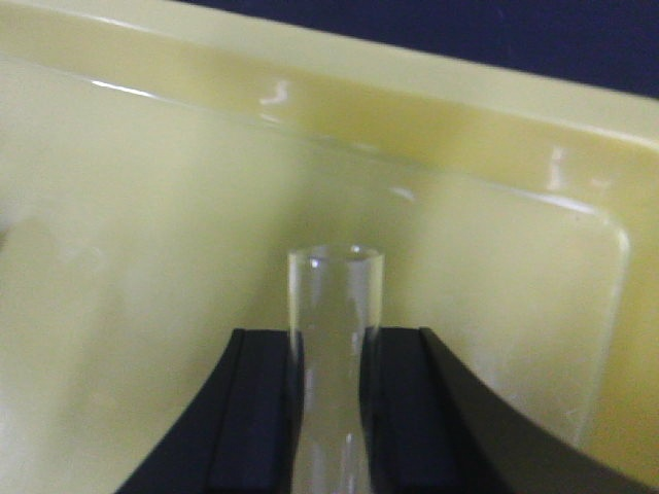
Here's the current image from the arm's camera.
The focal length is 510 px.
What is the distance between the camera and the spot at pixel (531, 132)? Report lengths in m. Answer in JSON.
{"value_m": 0.150}
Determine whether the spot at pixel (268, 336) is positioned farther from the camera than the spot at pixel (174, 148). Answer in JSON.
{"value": false}
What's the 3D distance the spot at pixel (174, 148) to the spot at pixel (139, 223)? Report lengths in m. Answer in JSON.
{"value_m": 0.033}
